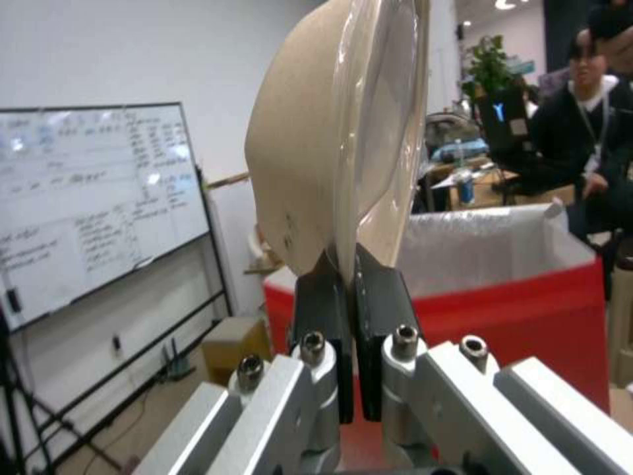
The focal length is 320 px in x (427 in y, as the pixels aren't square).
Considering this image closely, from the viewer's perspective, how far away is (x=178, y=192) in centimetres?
263.4

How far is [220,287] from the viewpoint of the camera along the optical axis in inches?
127.52

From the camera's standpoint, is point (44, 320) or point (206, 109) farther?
point (206, 109)

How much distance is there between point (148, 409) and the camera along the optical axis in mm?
2303

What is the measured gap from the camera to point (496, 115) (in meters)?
1.506

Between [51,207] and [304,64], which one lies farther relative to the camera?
[51,207]

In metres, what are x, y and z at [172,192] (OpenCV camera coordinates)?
(-1.148, -0.285, 2.576)

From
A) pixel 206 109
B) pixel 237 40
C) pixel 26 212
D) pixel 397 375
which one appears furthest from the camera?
pixel 237 40

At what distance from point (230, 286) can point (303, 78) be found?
3.064m

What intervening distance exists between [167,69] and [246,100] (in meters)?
0.970

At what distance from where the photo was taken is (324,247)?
13.4 cm

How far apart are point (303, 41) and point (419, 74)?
3.16 inches

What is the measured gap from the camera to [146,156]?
7.890ft

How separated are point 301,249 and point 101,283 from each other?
93.14 inches

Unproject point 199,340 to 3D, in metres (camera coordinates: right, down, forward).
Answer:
(-1.066, 0.691, 2.952)

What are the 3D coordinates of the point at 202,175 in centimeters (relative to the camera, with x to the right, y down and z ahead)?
(-100.1, -42.7, 283.9)

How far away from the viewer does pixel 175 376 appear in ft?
8.397

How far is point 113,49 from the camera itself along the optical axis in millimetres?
2353

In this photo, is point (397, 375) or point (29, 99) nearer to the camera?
point (397, 375)

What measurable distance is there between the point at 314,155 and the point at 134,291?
2.740 meters

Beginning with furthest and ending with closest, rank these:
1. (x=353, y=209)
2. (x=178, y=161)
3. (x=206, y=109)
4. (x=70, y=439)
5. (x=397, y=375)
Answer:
(x=206, y=109) → (x=178, y=161) → (x=70, y=439) → (x=353, y=209) → (x=397, y=375)

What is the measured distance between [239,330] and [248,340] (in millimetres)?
98

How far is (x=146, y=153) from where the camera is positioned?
2.399 meters
